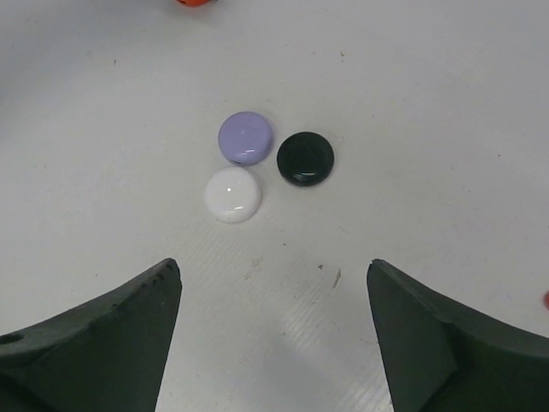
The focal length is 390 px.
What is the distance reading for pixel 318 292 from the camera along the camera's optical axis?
12.21 inches

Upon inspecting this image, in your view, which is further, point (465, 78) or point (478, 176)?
point (465, 78)

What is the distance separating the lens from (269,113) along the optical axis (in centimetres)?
36.9

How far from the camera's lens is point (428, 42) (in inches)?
14.72

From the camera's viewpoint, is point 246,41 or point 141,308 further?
point 246,41

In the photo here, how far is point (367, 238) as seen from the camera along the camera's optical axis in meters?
0.32

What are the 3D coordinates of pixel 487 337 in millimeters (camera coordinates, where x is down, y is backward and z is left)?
(26, -75, -42)

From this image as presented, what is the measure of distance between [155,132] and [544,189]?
0.35 metres

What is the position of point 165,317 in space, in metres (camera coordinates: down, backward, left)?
(0.037, -0.130, 0.037)

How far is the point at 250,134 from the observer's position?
0.34 m

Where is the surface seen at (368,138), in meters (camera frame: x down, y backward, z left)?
(-0.059, -0.349, -0.083)

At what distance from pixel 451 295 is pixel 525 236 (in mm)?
77

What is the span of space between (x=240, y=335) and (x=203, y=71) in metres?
0.26

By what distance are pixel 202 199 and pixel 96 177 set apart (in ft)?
0.36

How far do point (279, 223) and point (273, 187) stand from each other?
0.107ft

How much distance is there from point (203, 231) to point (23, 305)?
0.566 feet

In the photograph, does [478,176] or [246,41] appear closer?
[478,176]

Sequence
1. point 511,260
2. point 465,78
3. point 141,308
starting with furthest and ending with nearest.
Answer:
point 465,78 → point 511,260 → point 141,308

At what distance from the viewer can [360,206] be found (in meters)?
0.33

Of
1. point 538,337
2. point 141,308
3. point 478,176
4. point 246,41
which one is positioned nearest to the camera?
point 538,337

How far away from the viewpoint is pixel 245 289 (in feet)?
1.04

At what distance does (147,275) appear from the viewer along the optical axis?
4.86 inches

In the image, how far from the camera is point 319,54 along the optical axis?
38.5 centimetres
